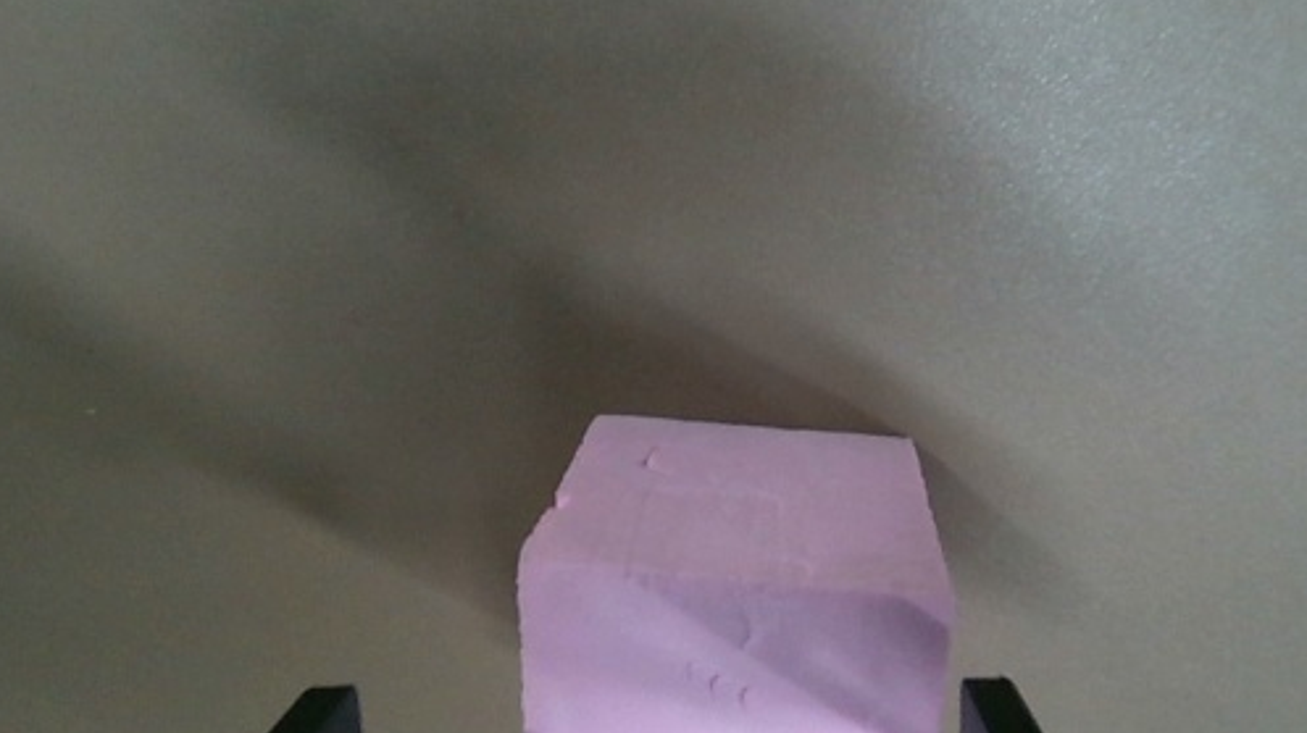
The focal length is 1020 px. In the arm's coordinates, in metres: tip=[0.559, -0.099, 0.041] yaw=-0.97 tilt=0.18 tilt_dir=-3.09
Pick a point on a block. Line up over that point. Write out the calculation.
Block: at (735, 589)
Spot straight below the gripper: (664, 694)
Error right in the picture ≈ 0.013 m
Error up in the picture ≈ 0.026 m
Picture right, in the arm's axes = (cos(yaw), sin(yaw)) = (cos(-0.97), sin(-0.97)) = (0.565, -0.825)
Picture up, in the arm's axes = (-sin(yaw), cos(yaw)) = (0.825, 0.565)
Move = error right · picture right + error up · picture up = 0.013 · (0.565, -0.825) + 0.026 · (0.825, 0.565) = (0.029, 0.004) m
New position = tip + move = (0.559, -0.099) + (0.029, 0.004) = (0.588, -0.095) m
Length of the move = √(0.029² + 0.004²) = 0.029 m
Lined up before the move (within 0.02 m)? 0.029 ≥ 0.02, so no
